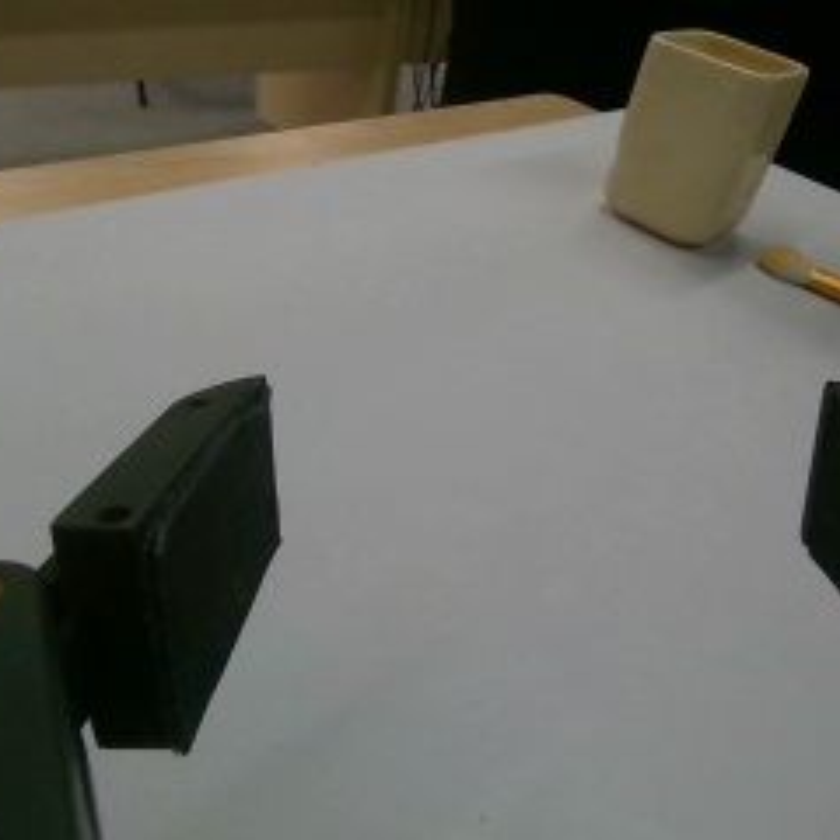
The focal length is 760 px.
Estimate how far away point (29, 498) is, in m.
0.244
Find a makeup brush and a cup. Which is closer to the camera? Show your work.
Makeup brush: pixel (789, 267), depth: about 48.0 cm
Cup: pixel (715, 96), depth: about 43.6 cm
Comparison: 43.6 < 48.0
Closer: cup
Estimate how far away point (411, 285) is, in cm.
39.4
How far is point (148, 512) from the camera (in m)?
0.067
